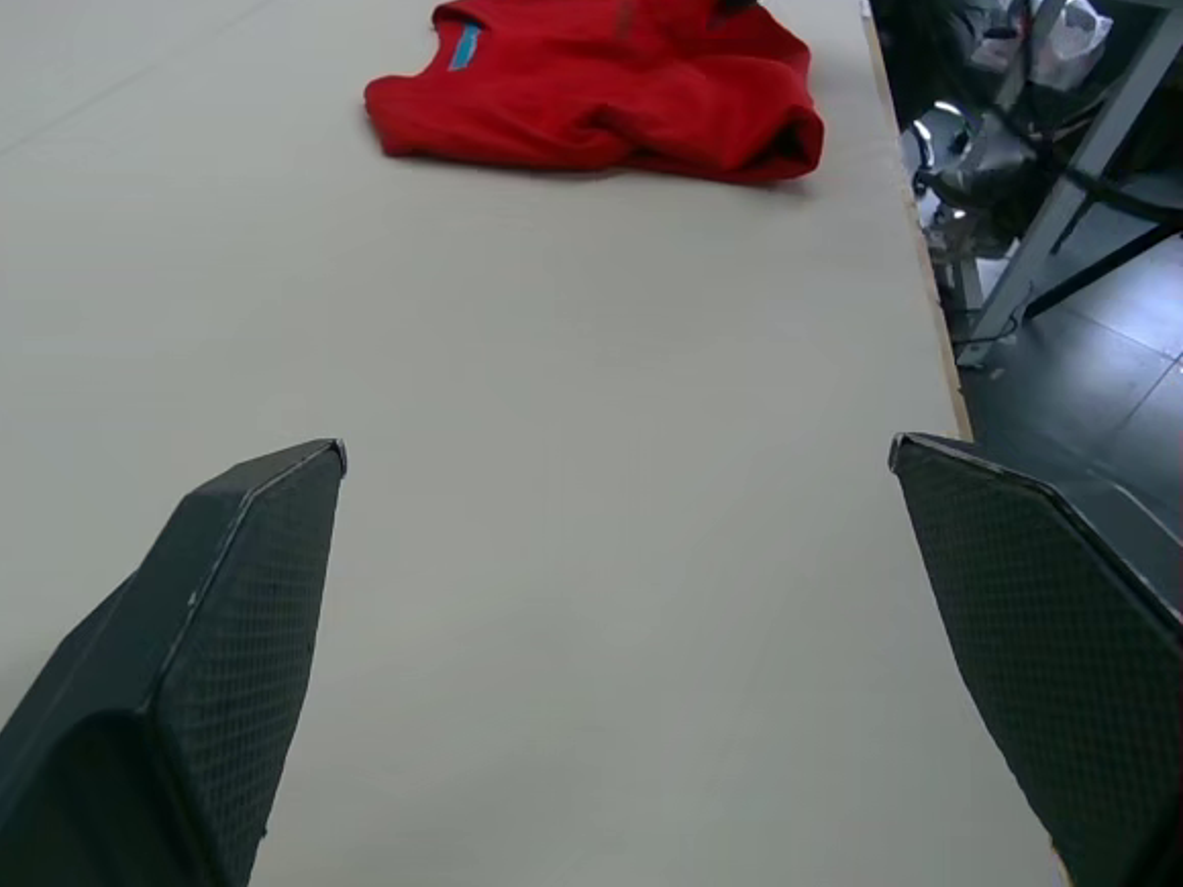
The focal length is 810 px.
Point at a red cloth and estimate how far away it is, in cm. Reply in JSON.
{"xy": [555, 72], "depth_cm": 42.3}
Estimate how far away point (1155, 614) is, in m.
0.060
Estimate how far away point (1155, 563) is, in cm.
6.4
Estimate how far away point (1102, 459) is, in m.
1.118
